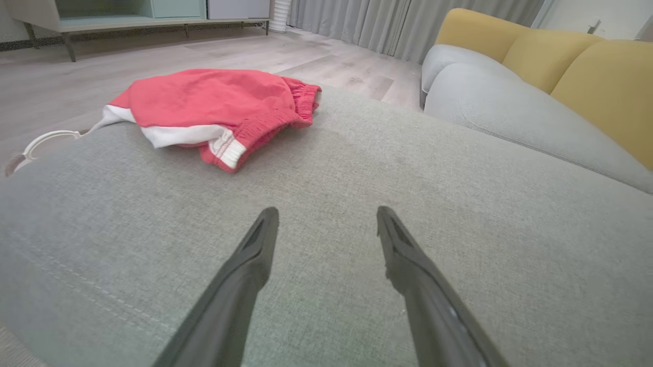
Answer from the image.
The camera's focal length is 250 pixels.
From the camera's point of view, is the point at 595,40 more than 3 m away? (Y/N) N
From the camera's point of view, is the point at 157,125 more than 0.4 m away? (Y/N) N
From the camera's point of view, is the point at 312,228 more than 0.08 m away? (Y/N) Y
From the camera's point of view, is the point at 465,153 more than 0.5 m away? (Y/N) N
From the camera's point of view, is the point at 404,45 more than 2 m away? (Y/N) Y
